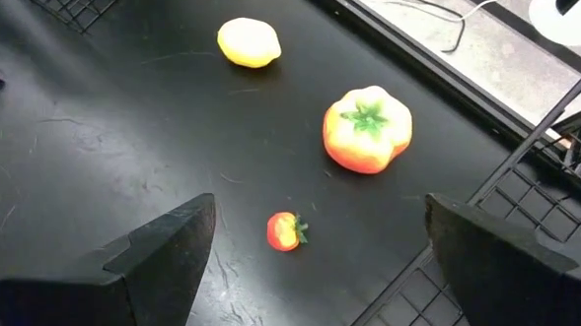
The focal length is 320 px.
the spot at pixel x=216, y=158 distance to camera: 33.8cm.
depth reading for the small tomato at x=283, y=230: 28.3cm.
farther item, the lemon at x=249, y=41 vs the big orange tomato at x=367, y=129: The lemon.
viewer distance to the spot at pixel x=501, y=192: 31.1cm.
closer to camera (the spot at pixel x=424, y=32 vs the spot at pixel x=429, y=56): The spot at pixel x=429, y=56.
further back: the spot at pixel x=463, y=172 or the spot at pixel x=522, y=95: The spot at pixel x=522, y=95.
sensor-to-spot at pixel x=507, y=120 distance: 32.0cm.
